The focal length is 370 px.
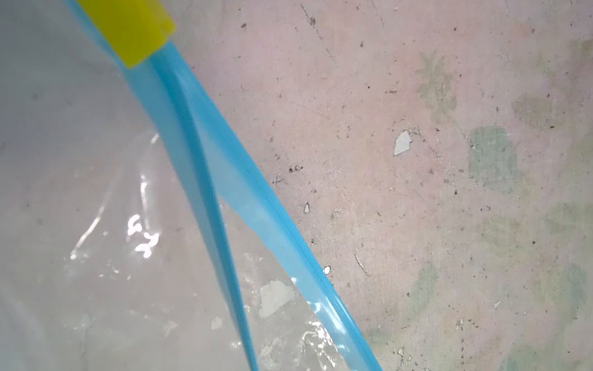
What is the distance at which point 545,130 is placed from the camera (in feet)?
0.785

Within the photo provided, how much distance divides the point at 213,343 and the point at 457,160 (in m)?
0.161

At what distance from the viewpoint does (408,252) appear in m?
0.219

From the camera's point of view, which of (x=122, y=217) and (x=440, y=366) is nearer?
(x=122, y=217)

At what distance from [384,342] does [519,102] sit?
15.1cm

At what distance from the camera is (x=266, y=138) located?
0.563 ft

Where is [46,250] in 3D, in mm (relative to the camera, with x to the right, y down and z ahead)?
(-102, 25, 144)

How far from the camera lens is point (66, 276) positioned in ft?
0.489

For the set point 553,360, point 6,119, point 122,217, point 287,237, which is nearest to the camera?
point 6,119

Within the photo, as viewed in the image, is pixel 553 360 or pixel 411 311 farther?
pixel 553 360

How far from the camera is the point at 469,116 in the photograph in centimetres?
21.5

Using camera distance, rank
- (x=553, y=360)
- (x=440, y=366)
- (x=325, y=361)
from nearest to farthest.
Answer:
1. (x=325, y=361)
2. (x=440, y=366)
3. (x=553, y=360)

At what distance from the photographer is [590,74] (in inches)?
9.57

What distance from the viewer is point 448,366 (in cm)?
25.4

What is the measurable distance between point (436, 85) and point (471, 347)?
168 millimetres

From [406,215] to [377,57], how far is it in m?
0.080

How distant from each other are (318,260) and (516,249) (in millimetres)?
143

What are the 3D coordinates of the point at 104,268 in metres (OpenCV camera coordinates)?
(-0.084, 0.034, 0.154)

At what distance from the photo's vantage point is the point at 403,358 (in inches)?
9.30

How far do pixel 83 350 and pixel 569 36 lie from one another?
29.6 cm

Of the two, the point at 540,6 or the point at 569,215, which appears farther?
the point at 569,215

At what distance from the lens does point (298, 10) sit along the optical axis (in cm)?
16.6

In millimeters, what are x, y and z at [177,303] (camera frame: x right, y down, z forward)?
(-57, 53, 170)
